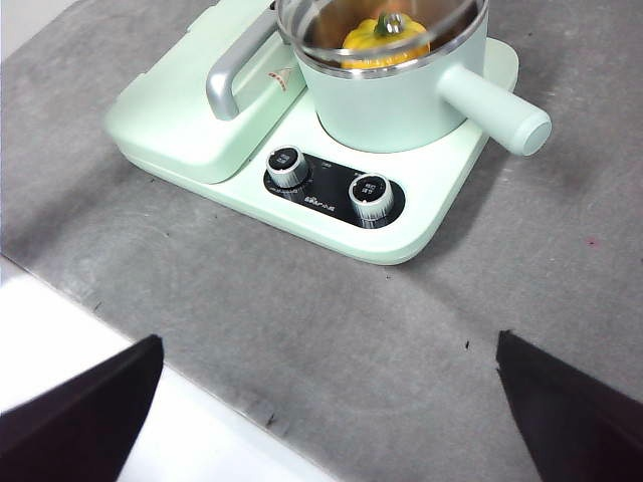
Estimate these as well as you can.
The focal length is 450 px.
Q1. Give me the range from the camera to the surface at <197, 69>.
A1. Close to 46.7 centimeters.

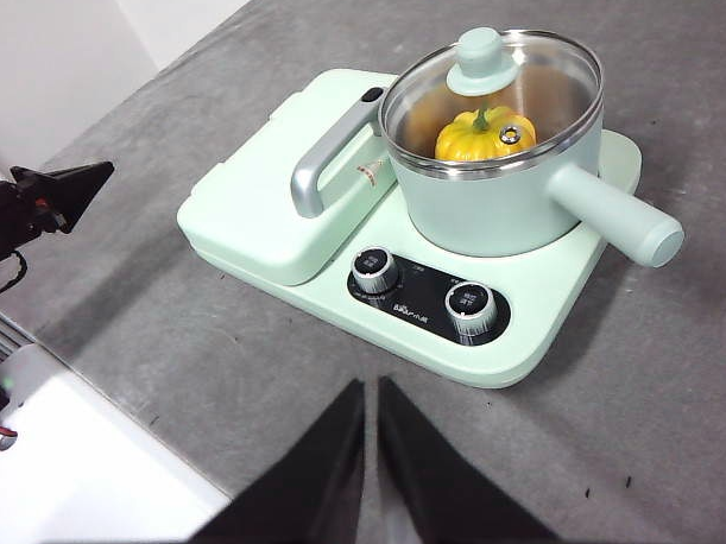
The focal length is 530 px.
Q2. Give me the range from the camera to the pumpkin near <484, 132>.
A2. Close to 41.6 centimeters.

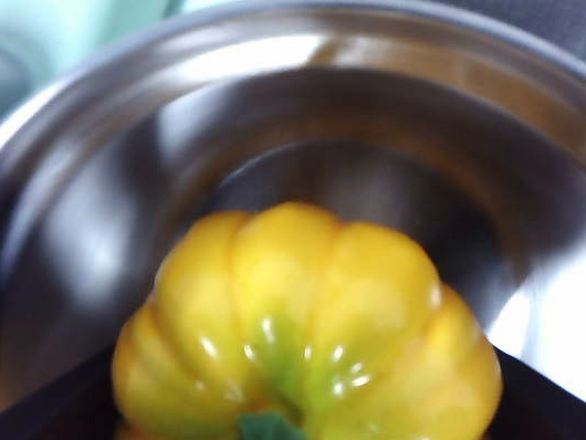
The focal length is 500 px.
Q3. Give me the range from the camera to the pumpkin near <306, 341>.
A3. Close to 8.0 centimeters.

